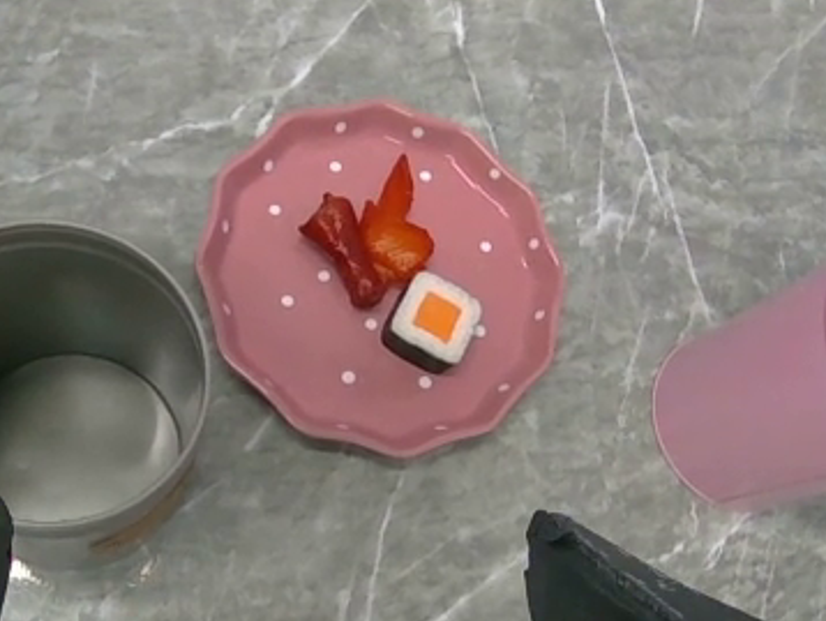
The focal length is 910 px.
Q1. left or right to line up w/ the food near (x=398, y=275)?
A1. Looks like right.

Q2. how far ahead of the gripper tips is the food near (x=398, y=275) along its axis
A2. 277 mm more.

